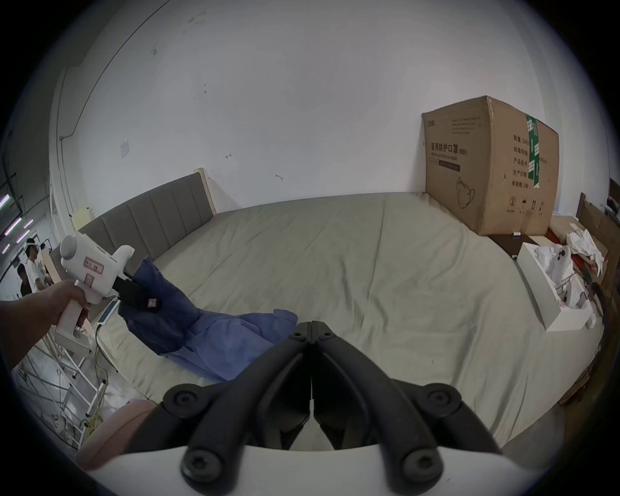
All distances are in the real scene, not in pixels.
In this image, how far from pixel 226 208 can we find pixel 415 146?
1372 millimetres

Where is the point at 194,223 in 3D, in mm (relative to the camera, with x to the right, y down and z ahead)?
(-777, -164, 1073)

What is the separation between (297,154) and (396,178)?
2.037 ft

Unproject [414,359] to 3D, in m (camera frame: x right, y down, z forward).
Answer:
(0.165, 0.176, 0.223)

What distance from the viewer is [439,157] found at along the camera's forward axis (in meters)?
0.70

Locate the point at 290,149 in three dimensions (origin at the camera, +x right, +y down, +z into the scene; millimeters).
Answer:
(-118, -606, 1012)

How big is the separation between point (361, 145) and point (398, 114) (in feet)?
1.00

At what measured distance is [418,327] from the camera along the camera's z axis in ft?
0.89

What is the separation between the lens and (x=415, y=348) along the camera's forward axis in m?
0.24

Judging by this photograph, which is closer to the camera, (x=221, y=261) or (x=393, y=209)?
(x=221, y=261)

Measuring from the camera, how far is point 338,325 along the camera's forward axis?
1.038 ft

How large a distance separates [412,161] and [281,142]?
0.81 m

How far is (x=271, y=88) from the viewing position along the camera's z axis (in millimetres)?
815

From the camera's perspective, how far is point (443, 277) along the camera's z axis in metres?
0.36

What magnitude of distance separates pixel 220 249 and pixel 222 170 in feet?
2.50

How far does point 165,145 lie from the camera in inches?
41.77

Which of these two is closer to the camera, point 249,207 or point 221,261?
point 221,261

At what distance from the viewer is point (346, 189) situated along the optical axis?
1.09 metres

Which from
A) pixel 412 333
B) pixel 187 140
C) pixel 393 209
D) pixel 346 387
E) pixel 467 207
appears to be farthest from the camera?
pixel 187 140

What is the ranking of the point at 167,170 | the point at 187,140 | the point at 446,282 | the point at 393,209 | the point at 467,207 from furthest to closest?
1. the point at 167,170
2. the point at 187,140
3. the point at 393,209
4. the point at 467,207
5. the point at 446,282

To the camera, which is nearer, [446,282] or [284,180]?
[446,282]

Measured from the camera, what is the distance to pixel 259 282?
468 mm

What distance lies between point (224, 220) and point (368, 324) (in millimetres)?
1046
